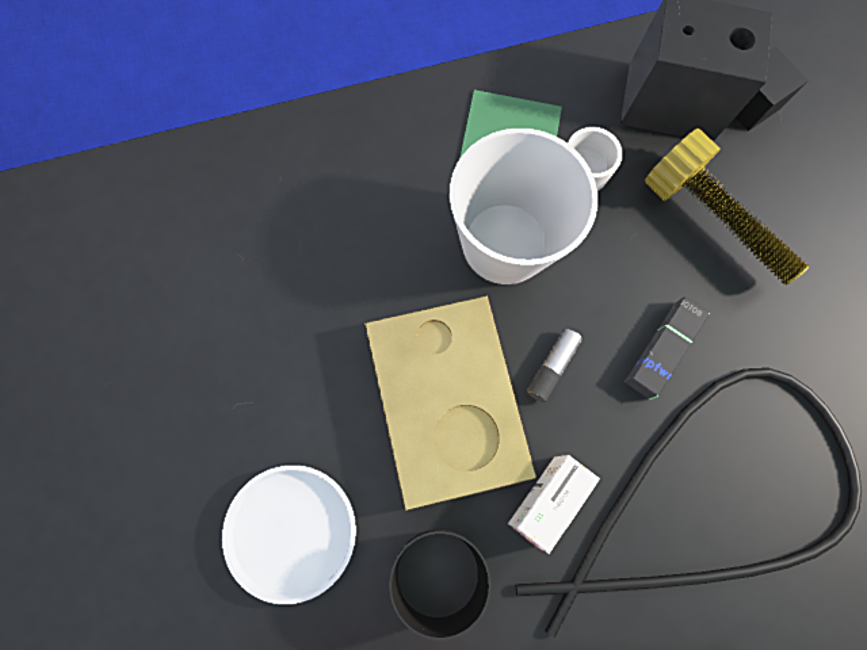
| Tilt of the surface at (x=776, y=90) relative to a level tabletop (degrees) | 1 |
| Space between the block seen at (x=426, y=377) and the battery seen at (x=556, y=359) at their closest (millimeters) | 12 |
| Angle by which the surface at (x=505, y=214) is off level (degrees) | 0 |
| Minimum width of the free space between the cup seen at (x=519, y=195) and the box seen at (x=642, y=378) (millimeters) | 86 |
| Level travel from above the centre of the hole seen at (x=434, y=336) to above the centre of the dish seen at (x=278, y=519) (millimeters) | 149 |
